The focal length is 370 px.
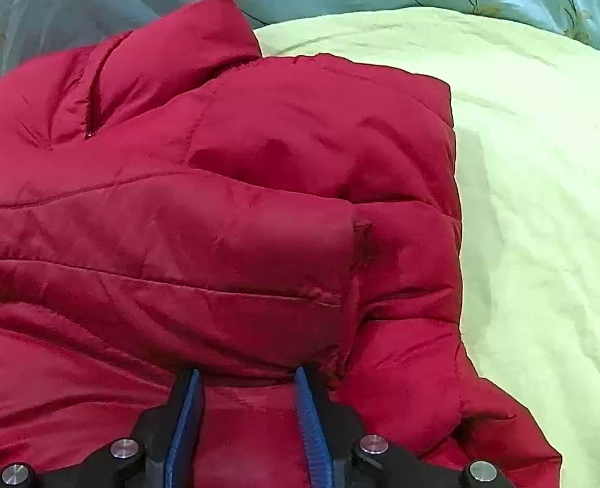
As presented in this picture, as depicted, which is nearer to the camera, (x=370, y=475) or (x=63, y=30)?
(x=370, y=475)

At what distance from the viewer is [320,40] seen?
0.899 feet

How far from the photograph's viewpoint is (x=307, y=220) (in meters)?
0.10

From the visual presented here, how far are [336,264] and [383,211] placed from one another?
1.35 inches

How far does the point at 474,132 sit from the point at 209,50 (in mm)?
176

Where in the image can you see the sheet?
(571,230)

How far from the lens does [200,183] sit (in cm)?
10.2

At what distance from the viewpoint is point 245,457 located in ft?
0.27

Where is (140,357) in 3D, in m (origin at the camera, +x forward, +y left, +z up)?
(0.099, 0.047, -0.033)

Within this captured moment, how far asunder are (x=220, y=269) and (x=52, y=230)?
0.187 ft

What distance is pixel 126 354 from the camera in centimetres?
9.9

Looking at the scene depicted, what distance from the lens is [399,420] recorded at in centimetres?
9.1

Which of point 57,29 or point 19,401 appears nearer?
point 19,401

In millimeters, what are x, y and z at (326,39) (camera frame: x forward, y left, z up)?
(274, -26, 168)

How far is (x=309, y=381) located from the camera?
9.6 cm

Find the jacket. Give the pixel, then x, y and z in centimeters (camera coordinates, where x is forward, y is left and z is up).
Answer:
(148, 230), at (9.7, 4.2, 0.4)

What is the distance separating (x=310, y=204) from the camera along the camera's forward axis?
99mm

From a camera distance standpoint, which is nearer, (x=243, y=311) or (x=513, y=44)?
(x=243, y=311)
